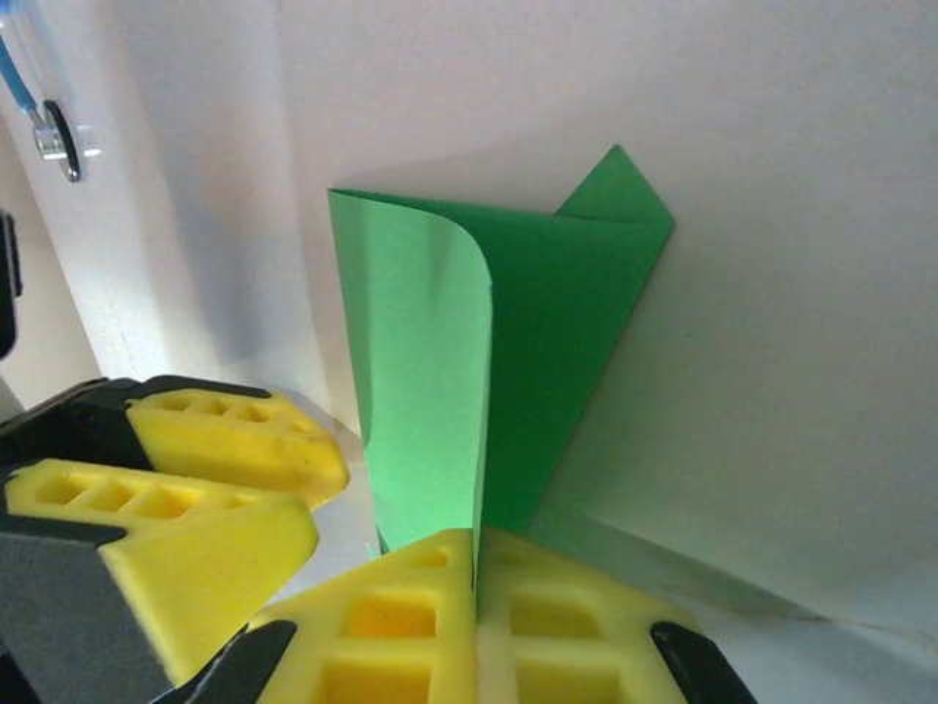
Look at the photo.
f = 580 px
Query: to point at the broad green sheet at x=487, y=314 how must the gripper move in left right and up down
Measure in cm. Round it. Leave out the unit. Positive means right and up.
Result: 0, 4
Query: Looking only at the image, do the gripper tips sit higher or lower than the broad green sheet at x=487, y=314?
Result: lower
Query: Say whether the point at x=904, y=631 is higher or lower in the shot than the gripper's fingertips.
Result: lower
